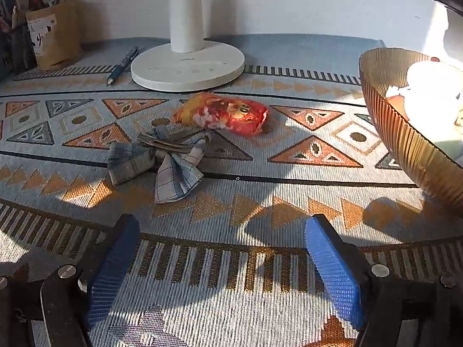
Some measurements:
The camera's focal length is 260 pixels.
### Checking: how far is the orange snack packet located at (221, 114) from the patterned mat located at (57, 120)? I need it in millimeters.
About 196 mm, straight-line.

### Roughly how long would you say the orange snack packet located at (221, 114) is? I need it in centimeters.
Estimated 8.2 cm.

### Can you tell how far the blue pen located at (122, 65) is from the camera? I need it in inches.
13.9 in or so.

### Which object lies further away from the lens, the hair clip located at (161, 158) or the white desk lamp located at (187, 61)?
Looks like the white desk lamp.

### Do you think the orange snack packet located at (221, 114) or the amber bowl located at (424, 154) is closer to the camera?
The nearer one is the amber bowl.

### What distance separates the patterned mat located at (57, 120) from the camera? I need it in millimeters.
Approximately 264 mm.

